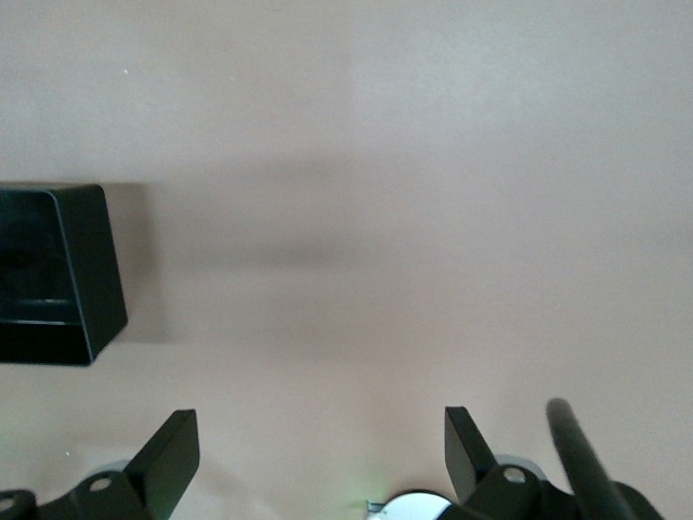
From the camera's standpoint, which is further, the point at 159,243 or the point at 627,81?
the point at 159,243

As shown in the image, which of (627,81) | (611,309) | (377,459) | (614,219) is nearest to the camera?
(627,81)

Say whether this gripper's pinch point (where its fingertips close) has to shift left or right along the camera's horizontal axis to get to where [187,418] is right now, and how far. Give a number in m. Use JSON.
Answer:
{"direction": "left", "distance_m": 0.045}

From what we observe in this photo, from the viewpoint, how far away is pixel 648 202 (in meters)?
0.53

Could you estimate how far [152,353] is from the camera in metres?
0.67

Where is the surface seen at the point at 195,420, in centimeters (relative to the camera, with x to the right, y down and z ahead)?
(-5.9, 6.1, 16.0)

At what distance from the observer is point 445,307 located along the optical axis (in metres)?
0.60

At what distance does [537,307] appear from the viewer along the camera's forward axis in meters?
0.59

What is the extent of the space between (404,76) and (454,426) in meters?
0.46

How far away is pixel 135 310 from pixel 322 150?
0.38 metres

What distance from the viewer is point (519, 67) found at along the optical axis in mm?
493

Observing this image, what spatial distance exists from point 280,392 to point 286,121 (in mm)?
413

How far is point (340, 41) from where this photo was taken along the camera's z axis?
0.50 meters

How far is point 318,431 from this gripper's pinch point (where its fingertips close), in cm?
57.2

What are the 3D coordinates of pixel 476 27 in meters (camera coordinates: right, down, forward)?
(0.148, -0.272, 0.483)

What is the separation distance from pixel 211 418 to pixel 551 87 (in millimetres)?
699

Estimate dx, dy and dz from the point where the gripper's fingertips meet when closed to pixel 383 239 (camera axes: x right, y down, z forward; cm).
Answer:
(5.8, -8.9, 41.1)

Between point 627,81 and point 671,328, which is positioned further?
point 671,328

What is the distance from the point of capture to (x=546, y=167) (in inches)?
20.72

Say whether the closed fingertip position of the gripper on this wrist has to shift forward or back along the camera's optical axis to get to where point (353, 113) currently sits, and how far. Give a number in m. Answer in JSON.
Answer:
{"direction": "forward", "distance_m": 0.361}

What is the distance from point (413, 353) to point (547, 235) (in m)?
0.25

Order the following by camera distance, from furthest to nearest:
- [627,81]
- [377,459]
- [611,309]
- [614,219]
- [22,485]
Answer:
[22,485]
[377,459]
[611,309]
[614,219]
[627,81]

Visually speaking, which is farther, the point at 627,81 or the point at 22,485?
the point at 22,485

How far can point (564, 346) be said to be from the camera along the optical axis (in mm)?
603

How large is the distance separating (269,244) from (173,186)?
152 millimetres

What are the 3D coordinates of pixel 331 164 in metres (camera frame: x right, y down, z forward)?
(-0.023, -0.127, 0.548)

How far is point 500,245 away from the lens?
56.3 centimetres
